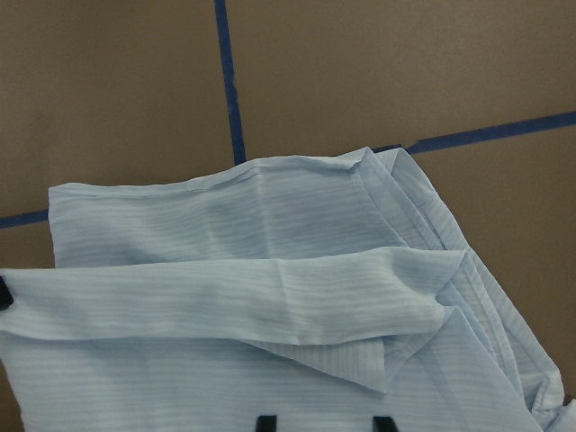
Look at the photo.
1. Is the spot at pixel (x=461, y=242) nearer to the point the photo was taken from than the spot at pixel (x=122, y=173)?
Yes.
2. the spot at pixel (x=27, y=311) further than 18cm from cam
Yes.
3. Is it more than 20cm from the camera to the spot at pixel (x=253, y=373)?
Yes.
4. how far behind the spot at pixel (x=233, y=287), depth-wise, is the spot at pixel (x=112, y=81) (centimetres)?
Something like 7.3cm.
5. What's the distance to the spot at pixel (x=426, y=32) from the camera position (centimetres)?
It's about 32.3cm away.
